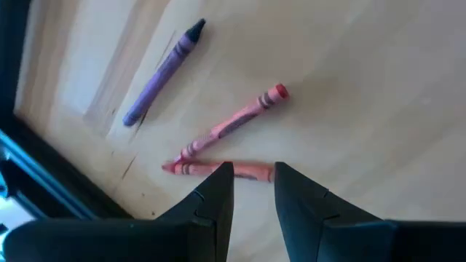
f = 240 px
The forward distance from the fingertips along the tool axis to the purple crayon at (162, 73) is 0.056 m.
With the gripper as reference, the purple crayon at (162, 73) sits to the left.
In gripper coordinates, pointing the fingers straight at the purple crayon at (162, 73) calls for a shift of 0.056 m to the left and 0.040 m up.
